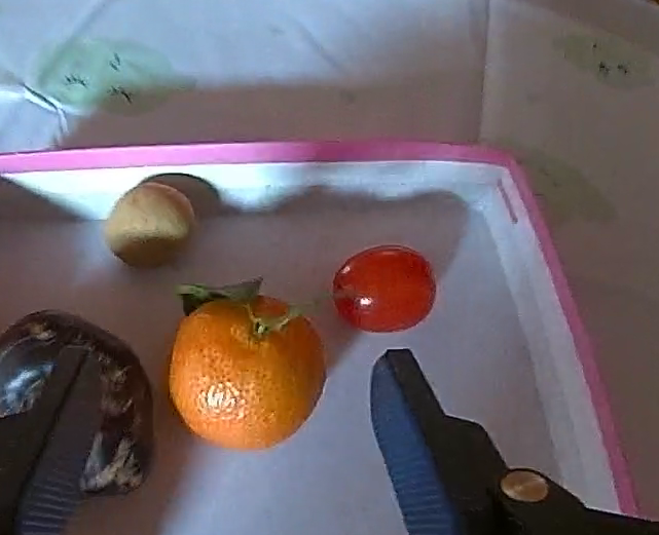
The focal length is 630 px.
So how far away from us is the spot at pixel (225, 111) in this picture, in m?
0.244

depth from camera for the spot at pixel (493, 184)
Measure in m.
0.221

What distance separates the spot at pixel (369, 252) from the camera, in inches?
7.6

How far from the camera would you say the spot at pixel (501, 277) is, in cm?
22.2

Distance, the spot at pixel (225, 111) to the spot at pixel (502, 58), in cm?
14.7

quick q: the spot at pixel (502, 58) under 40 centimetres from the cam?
Yes.

